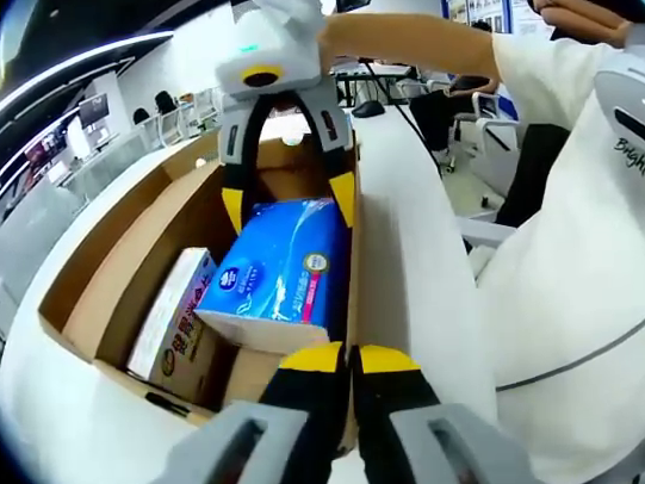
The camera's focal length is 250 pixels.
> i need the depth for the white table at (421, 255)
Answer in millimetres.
Around 240 mm.
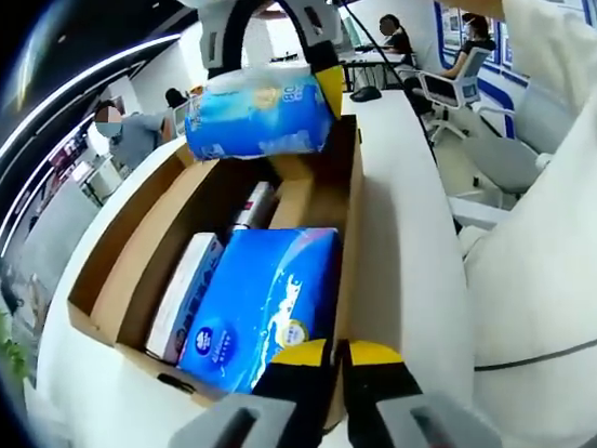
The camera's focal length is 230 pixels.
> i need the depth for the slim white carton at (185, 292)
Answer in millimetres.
Around 160 mm.
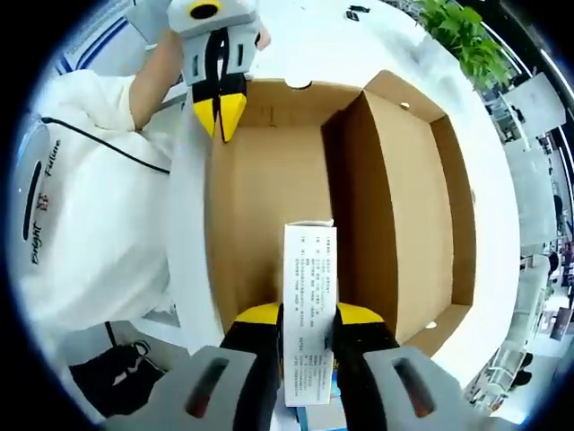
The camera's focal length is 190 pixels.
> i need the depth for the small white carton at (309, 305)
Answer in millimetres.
Around 89 mm.
